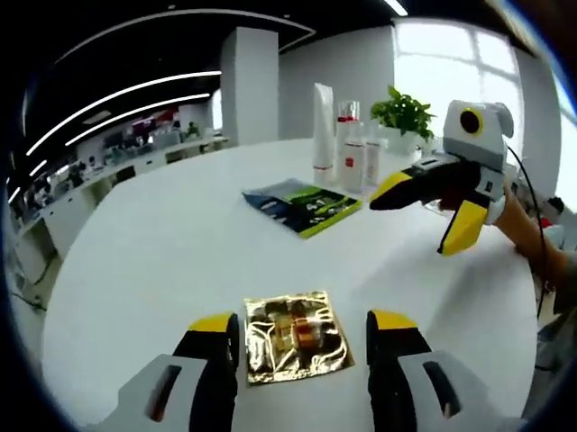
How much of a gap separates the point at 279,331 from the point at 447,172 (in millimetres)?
197

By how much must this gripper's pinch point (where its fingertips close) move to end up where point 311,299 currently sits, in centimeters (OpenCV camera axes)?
(1.2, 0.3, 1.1)

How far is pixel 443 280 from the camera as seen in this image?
140mm

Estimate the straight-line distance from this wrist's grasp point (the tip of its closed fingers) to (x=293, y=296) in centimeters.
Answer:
1.4

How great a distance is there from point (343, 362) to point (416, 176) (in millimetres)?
153

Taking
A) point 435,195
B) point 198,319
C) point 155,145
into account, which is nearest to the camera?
point 198,319

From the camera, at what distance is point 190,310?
12.2 centimetres

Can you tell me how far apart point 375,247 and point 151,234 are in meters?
0.292

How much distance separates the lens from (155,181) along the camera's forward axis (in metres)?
0.483

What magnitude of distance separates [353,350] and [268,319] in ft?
0.202

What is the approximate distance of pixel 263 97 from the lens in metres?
2.279

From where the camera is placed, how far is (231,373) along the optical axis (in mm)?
66

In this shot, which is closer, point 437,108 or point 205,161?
point 205,161

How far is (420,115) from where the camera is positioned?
720 mm

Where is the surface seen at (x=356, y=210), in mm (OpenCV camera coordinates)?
(83, -24, 263)

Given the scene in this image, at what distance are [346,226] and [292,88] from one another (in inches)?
147.23

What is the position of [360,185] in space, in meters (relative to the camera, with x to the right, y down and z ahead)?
(0.108, -0.072, 0.316)

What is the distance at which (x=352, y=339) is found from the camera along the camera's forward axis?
0.346 ft

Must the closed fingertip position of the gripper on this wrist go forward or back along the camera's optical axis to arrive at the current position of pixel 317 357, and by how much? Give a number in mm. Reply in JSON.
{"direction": "back", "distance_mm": 28}

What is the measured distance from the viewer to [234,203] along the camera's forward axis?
288mm

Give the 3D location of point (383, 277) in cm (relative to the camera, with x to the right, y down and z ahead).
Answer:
(7.5, 4.4, 15.2)

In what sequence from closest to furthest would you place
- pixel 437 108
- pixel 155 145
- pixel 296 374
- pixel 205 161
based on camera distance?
pixel 296 374 → pixel 205 161 → pixel 437 108 → pixel 155 145

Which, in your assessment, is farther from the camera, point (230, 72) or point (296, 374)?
point (230, 72)

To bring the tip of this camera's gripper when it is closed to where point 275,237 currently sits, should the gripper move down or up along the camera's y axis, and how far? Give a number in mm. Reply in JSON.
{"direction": "up", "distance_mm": 40}

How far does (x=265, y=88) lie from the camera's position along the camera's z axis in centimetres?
222.0

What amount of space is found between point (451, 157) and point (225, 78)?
312.8 centimetres

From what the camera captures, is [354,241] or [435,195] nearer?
[435,195]
